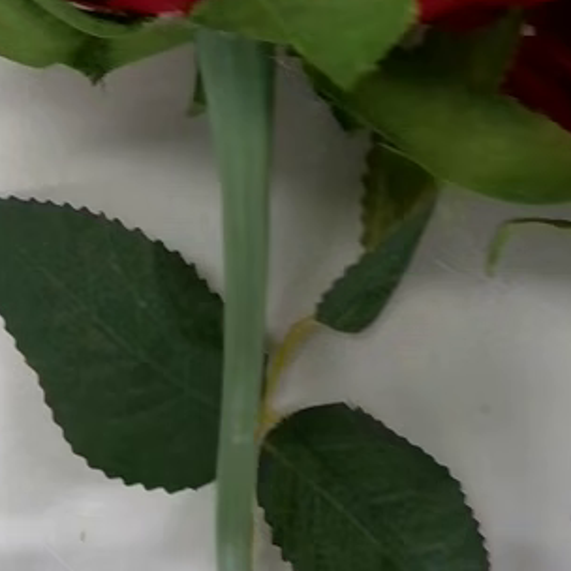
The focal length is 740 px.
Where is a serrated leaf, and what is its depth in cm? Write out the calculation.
Pixel: (376, 532)
Opposite edges: (293, 567), (463, 492)
Size in pixels = √((463 - 293)² + (567 - 492)²) = 186 px
Actual size ≈ 3.3 cm
Distance = focal length · actual size / size in pixels = 740 · 3.3 / 186 = 13.1 cm
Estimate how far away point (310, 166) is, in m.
0.12
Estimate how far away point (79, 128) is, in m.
0.12
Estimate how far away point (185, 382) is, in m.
0.12
